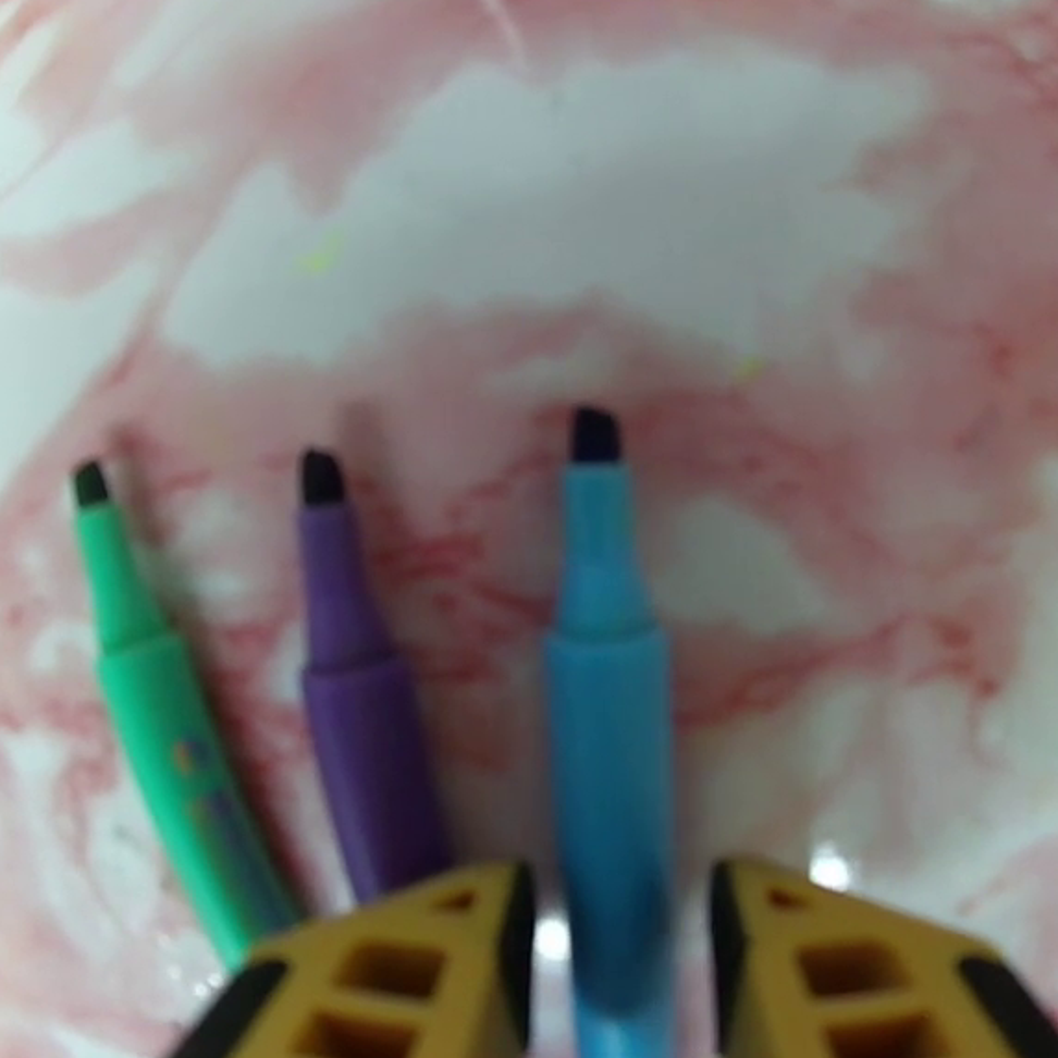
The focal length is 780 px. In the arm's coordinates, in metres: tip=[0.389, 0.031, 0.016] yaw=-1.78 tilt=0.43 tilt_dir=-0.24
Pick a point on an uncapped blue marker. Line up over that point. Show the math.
Uncapped blue marker: pixel (605, 690)
Going straight down, the gripper lands at: (646, 903)
Error right in the picture ≈ -0.005 m
Error up in the picture ≈ 0.030 m
Picture right, in the arm's axes = (cos(yaw), sin(yaw)) = (cos(-1.78), sin(-1.78)) = (-0.208, -0.978)
Picture up, in the arm's axes = (-sin(yaw), cos(yaw)) = (0.978, -0.208)
Move = error right × picture right + error up × picture up = -0.005 × (-0.208, -0.978) + 0.030 × (0.978, -0.208) = (0.030, -0.001) m
Goal = tip + move = (0.389, 0.031) + (0.030, -0.001) = (0.419, 0.030) m
Distance to move = √(0.030² + (-0.001)²) = 0.030 m
Already lined up (within 0.02 m)? 0.030 ≥ 0.02, so no
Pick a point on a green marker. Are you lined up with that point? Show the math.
Green marker: pixel (163, 727)
Going straight down, the gripper lands at: (646, 903)
Error right in the picture ≈ -0.065 m
Error up in the picture ≈ 0.021 m
Picture right, in the arm's axes = (cos(yaw), sin(yaw)) = (cos(-1.78), sin(-1.78)) = (-0.208, -0.978)
Picture up, in the arm's axes = (-sin(yaw), cos(yaw)) = (0.978, -0.208)
Move = error right × picture right + error up × picture up = -0.065 × (-0.208, -0.978) + 0.021 × (0.978, -0.208) = (0.034, 0.059) m
Goal = tip + move = (0.389, 0.031) + (0.034, 0.059) = (0.423, 0.090) m
Distance to move = √(0.034² + 0.059²) = 0.068 m
Lined up (within 0.02 m)? 0.068 ≥ 0.02, so no
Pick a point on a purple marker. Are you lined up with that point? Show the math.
Purple marker: pixel (365, 727)
Going straight down, the gripper lands at: (646, 903)
Error right in the picture ≈ -0.034 m
Error up in the picture ≈ 0.025 m
Picture right, in the arm's axes = (cos(yaw), sin(yaw)) = (cos(-1.78), sin(-1.78)) = (-0.208, -0.978)
Picture up, in the arm's axes = (-sin(yaw), cos(yaw)) = (0.978, -0.208)
Move = error right × picture right + error up × picture up = -0.034 × (-0.208, -0.978) + 0.025 × (0.978, -0.208) = (0.032, 0.028) m
Goal = tip + move = (0.389, 0.031) + (0.032, 0.028) = (0.421, 0.059) m
Distance to move = √(0.032² + 0.028²) = 0.043 m
Lined up (within 0.02 m)? 0.043 ≥ 0.02, so no
